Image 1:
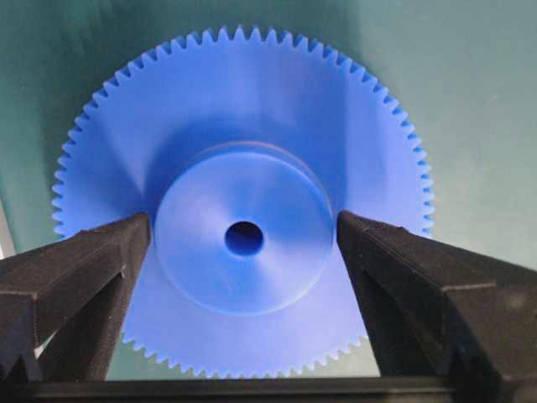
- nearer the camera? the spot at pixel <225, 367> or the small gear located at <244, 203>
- the small gear located at <244, 203>
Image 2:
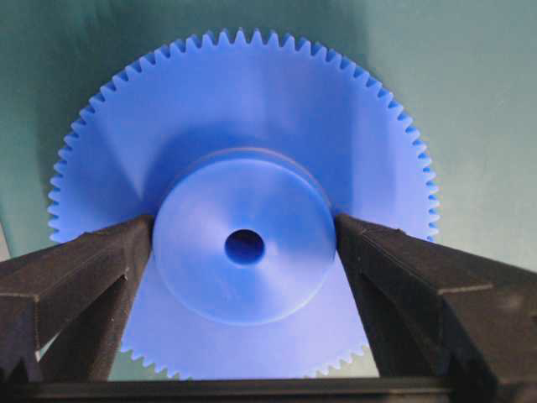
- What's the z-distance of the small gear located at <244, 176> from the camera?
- ~0.16 metres
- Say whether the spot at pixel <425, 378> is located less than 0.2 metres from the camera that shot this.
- yes
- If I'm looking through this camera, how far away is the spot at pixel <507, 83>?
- ~0.18 metres
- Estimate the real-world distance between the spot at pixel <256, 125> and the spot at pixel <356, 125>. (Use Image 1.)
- ~0.03 metres
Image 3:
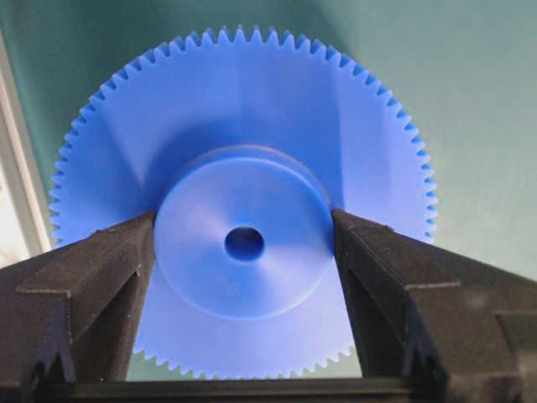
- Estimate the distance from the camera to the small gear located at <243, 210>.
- ~0.15 metres
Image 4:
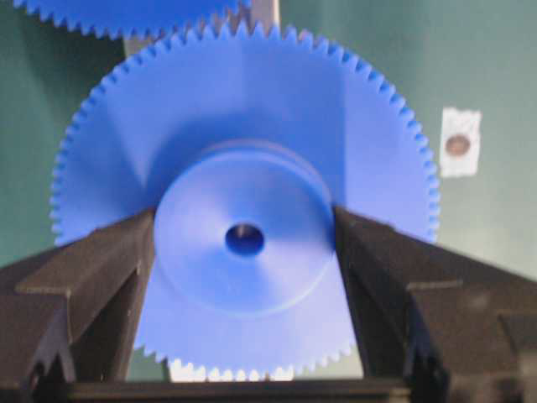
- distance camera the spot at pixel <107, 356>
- ~0.13 metres
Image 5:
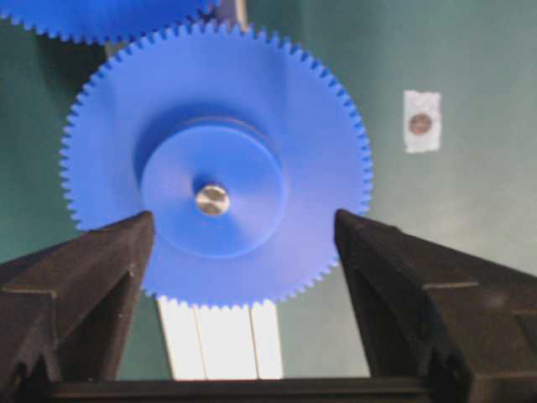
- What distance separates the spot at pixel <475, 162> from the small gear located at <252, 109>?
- ~0.15 metres
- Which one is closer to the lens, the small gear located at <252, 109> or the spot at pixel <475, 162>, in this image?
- the small gear located at <252, 109>
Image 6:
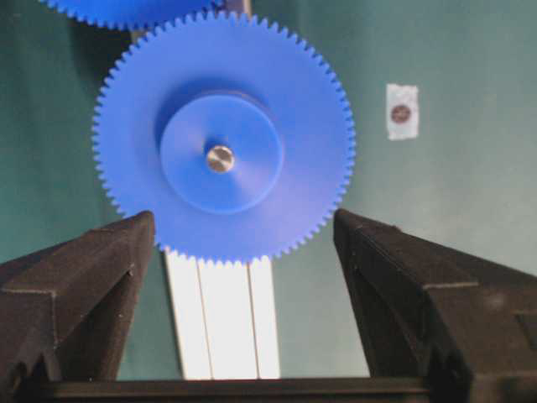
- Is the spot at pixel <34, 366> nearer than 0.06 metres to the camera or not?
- no
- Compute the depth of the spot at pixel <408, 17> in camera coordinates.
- ~0.29 metres
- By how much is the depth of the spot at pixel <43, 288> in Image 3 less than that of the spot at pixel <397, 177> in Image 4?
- 0.07 metres
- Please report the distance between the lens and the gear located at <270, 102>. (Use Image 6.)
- ~0.21 metres
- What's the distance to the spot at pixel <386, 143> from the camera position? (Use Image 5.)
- ~0.28 metres
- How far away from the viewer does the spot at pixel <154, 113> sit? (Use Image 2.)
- ~0.16 metres
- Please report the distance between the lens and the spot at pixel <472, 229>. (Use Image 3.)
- ~0.24 metres
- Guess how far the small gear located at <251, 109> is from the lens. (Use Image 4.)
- ~0.16 metres
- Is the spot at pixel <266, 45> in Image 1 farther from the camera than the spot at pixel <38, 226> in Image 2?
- no
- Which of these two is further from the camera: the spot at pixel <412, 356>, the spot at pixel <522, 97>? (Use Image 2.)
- the spot at pixel <522, 97>
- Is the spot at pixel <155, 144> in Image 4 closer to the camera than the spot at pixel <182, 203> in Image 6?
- yes
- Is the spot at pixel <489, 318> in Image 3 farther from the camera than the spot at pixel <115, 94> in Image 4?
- no
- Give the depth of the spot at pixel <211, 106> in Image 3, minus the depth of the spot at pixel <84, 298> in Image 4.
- 0.06 metres
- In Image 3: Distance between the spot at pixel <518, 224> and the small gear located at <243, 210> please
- ~0.15 metres
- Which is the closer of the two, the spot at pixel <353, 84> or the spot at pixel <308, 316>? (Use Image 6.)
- the spot at pixel <353, 84>
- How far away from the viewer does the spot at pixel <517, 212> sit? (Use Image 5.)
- ~0.29 metres
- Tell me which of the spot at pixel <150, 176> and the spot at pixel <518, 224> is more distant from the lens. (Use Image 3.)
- the spot at pixel <518, 224>
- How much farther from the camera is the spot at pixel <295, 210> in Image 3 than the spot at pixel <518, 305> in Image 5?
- 0.06 metres
